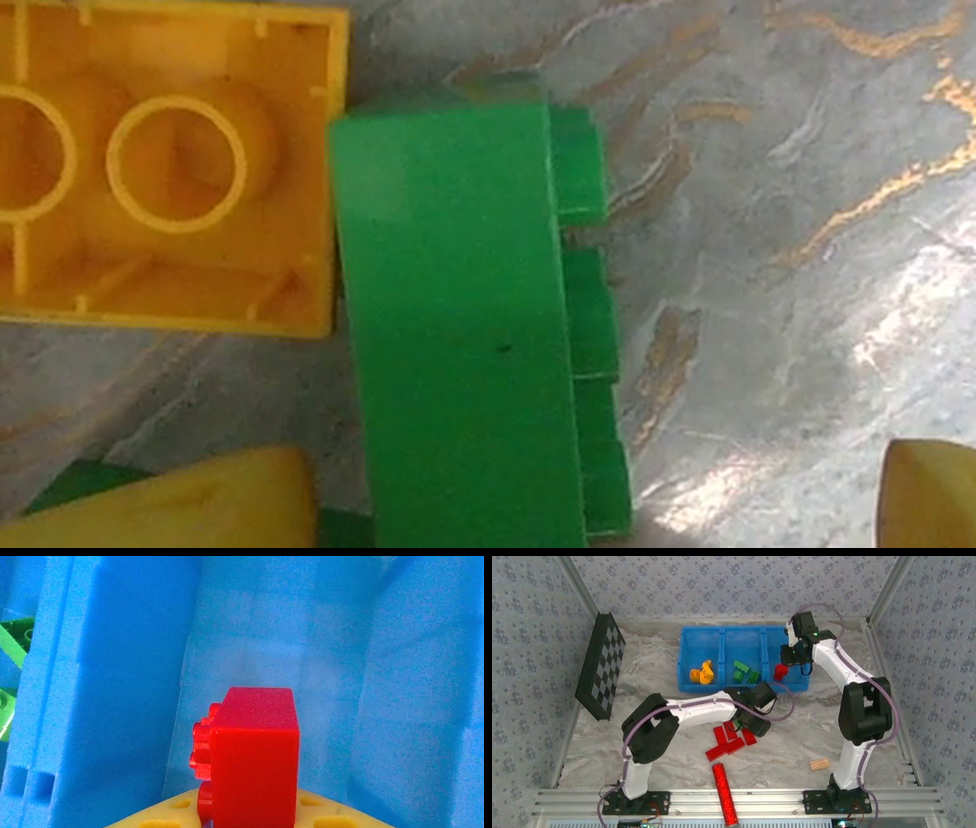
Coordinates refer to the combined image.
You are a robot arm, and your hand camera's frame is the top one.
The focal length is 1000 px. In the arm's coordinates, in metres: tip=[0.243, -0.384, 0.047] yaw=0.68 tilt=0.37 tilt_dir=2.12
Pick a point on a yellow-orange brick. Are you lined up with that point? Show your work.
Yellow-orange brick: pixel (34, 151)
Spot straight below the gripper: (594, 500)
Error right in the image ≈ -0.057 m
Error up in the image ≈ 0.032 m
Image right, in the arm's axes = (cos(yaw), sin(yaw)) = (cos(0.68), sin(0.68)) = (0.778, 0.629)
Image up, in the arm's axes = (-sin(yaw), cos(yaw)) = (-0.629, 0.778)
Move = error right × image right + error up × image up = -0.057 × (0.778, 0.629) + 0.032 × (-0.629, 0.778) = (-0.064, -0.011) m
New position = tip + move = (0.243, -0.384) + (-0.064, -0.011) = (0.179, -0.395) m
Length of the move = √((-0.064)² + (-0.011)²) = 0.065 m
Lined up (within 0.02 m)? 0.065 ≥ 0.02, so no
